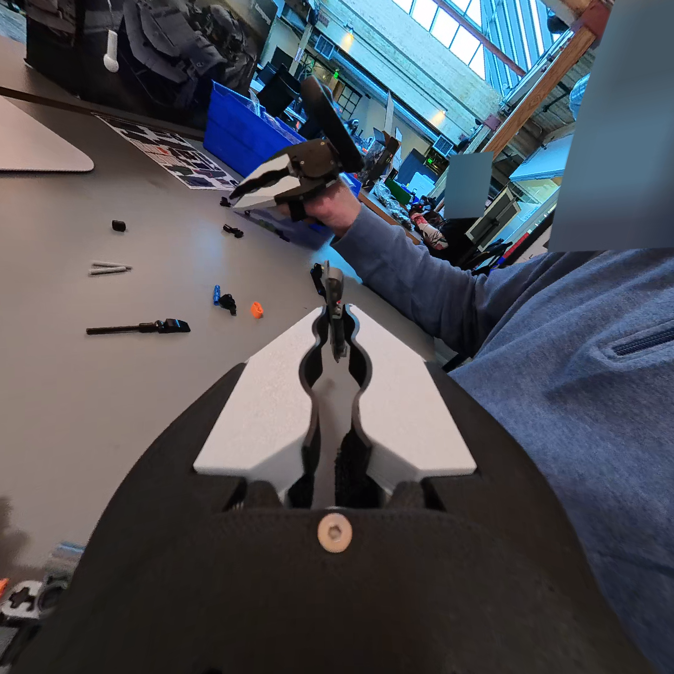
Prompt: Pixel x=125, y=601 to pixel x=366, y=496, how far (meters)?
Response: 0.178 m

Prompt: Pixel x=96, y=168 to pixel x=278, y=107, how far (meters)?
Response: 2.525 m

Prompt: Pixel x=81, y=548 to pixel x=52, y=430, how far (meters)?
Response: 0.069 m

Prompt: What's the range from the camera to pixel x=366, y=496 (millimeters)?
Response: 196 mm

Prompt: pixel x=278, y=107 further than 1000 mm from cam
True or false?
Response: true

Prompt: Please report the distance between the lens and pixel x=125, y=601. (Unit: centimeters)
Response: 4.2 cm

